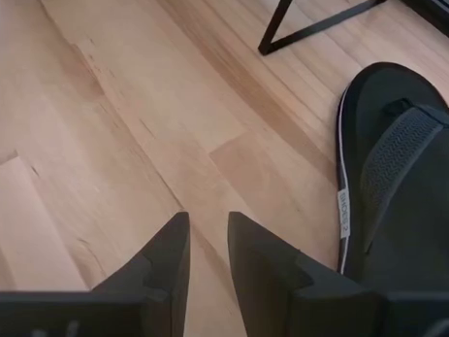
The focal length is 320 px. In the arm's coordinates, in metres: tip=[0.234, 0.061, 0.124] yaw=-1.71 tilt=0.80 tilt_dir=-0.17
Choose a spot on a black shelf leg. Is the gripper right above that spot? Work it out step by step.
Black shelf leg: at (311, 30)
Going straight down, the gripper lands at: (190, 272)
Gap right in the picture ≈ 0.141 m
Gap up in the picture ≈ 0.265 m
Picture right, in the arm's axes = (cos(yaw), sin(yaw)) = (cos(-1.71), sin(-1.71)) = (-0.139, -0.990)
Picture up, in the arm's axes = (-sin(yaw), cos(yaw)) = (0.990, -0.139)
Move = gap right · picture right + gap up · picture up = 0.141 · (-0.139, -0.990) + 0.265 · (0.990, -0.139) = (0.243, -0.176) m
Goal = tip + move = (0.234, 0.061) + (0.243, -0.176) = (0.477, -0.115) m
Distance to move = √(0.243² + (-0.176)²) = 0.300 m
Lined up (within 0.02 m)? 0.300 ≥ 0.02, so no
